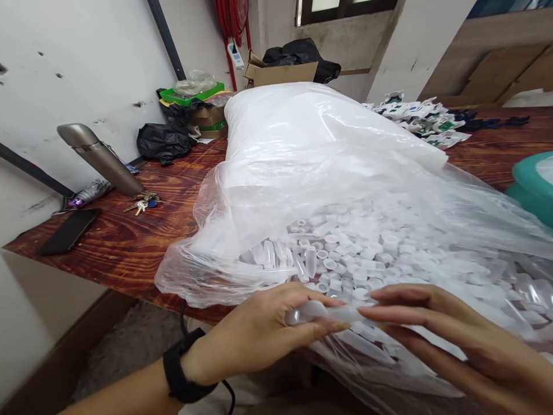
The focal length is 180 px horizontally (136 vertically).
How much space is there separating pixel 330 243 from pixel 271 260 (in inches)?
4.38

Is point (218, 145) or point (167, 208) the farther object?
point (218, 145)

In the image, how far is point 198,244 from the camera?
10.92 inches

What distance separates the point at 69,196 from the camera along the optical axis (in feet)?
1.444

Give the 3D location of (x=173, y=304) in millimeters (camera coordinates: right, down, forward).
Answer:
(-169, 211, 275)

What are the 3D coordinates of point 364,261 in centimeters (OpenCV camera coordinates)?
(13.5, 11.3, 31.5)

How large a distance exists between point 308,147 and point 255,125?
0.154 m

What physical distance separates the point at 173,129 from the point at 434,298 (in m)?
0.859

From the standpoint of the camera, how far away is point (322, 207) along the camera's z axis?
0.392m

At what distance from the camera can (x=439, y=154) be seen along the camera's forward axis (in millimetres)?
374

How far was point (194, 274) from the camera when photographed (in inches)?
10.28

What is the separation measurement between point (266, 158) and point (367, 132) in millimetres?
215

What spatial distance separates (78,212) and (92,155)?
24.2 cm

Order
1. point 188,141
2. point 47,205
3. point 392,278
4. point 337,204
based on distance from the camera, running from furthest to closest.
point 188,141
point 47,205
point 337,204
point 392,278

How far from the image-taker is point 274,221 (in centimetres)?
29.5

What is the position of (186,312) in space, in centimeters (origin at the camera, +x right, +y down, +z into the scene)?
(-13.9, 21.7, 26.5)

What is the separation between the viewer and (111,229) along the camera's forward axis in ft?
1.283

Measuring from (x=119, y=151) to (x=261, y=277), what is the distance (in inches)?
28.74

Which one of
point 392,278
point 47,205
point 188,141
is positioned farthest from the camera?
point 188,141

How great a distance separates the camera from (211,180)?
1.135ft

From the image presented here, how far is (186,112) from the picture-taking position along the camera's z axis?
66.0 centimetres

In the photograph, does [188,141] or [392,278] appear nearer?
[392,278]

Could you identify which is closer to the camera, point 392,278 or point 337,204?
point 392,278
